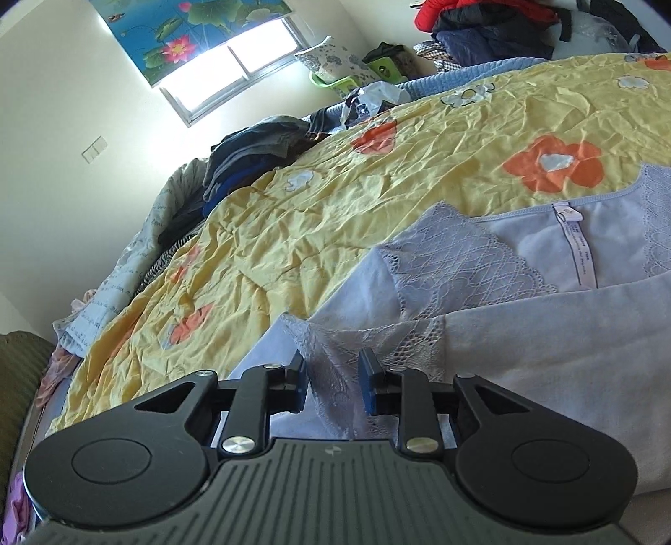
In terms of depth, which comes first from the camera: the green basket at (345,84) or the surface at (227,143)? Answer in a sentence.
Looking at the green basket at (345,84) and the surface at (227,143), the camera sits closer to the surface at (227,143).

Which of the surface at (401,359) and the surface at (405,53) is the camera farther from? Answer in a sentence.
Of the surface at (401,359) and the surface at (405,53), the more distant from the viewpoint is the surface at (405,53).

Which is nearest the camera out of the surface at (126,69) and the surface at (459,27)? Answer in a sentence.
Between the surface at (459,27) and the surface at (126,69), the nearer to the camera turns out to be the surface at (459,27).

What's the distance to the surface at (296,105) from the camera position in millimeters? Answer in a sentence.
The distance between the lens and the surface at (296,105) is 2058mm.

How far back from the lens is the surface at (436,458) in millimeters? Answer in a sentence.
From the viewpoint of this photo, the surface at (436,458) is 54mm away.

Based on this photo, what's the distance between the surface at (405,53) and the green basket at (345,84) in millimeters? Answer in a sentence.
The surface at (405,53) and the green basket at (345,84) sit about 776mm from each other.

